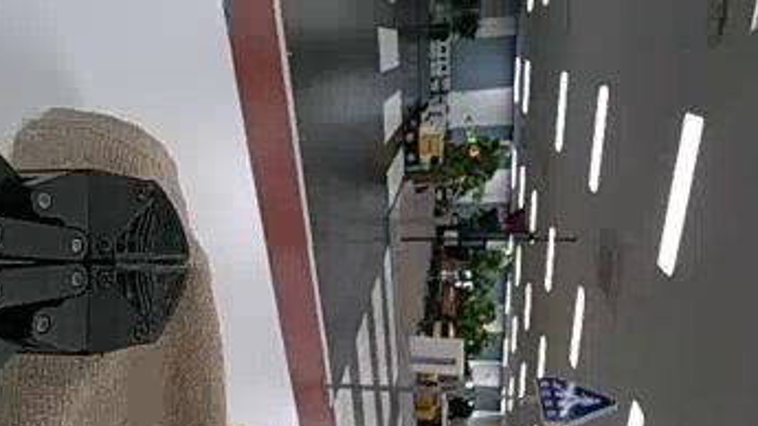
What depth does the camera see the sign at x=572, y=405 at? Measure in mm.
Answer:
3128
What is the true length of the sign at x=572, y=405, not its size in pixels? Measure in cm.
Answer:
47.0
